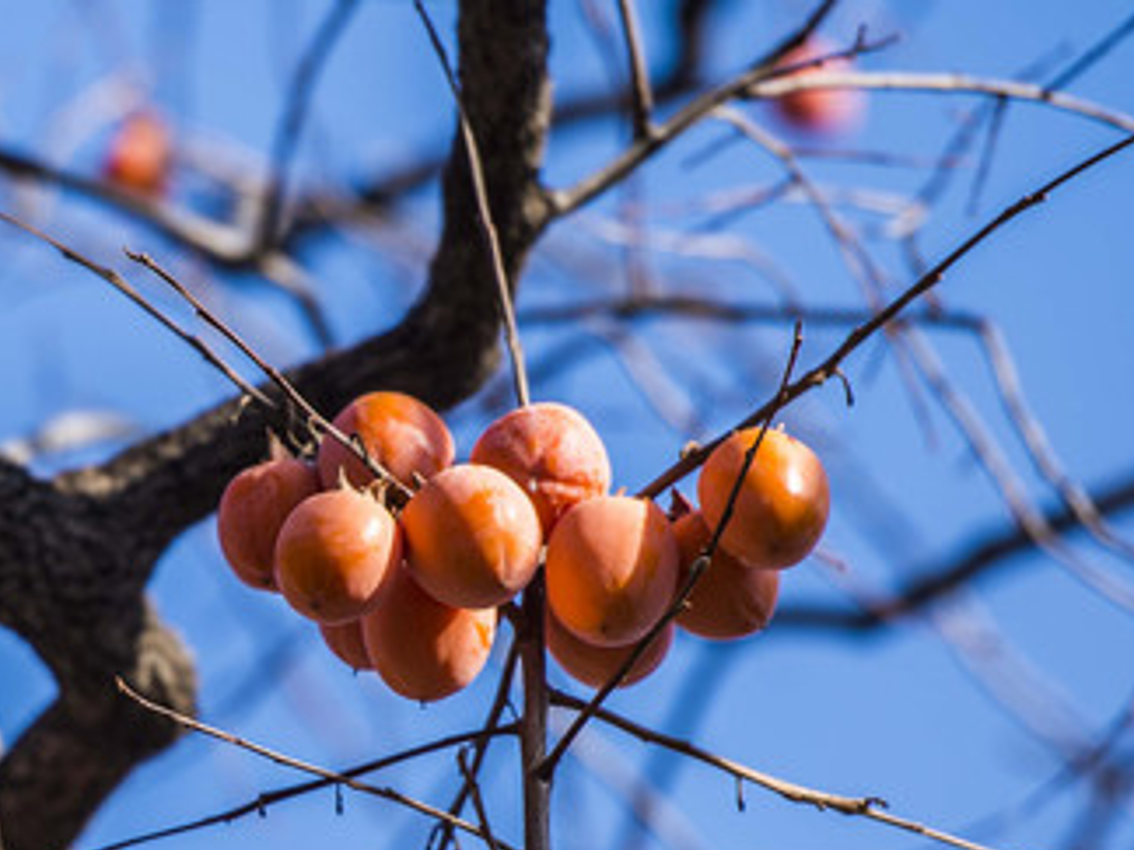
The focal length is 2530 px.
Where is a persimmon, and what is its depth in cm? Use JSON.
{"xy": [610, 568], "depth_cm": 101.4}
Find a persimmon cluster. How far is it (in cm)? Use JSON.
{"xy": [498, 533], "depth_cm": 101.3}
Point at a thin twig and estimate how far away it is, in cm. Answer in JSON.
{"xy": [827, 799], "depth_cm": 100.8}
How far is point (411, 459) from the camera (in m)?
1.117
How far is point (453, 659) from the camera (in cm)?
109.4
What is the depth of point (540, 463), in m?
1.075
